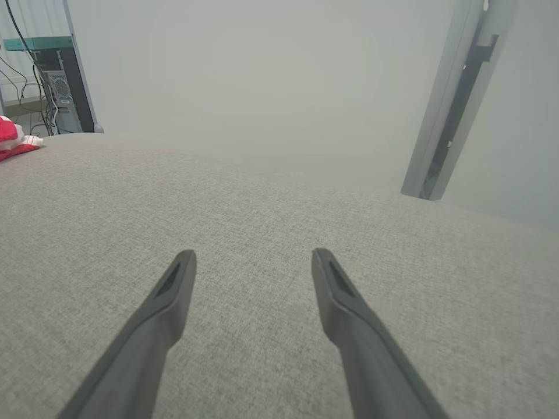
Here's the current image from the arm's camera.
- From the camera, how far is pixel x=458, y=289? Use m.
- 0.150 m
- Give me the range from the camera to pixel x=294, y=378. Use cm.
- 10.0 cm
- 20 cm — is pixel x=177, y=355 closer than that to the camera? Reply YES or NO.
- YES
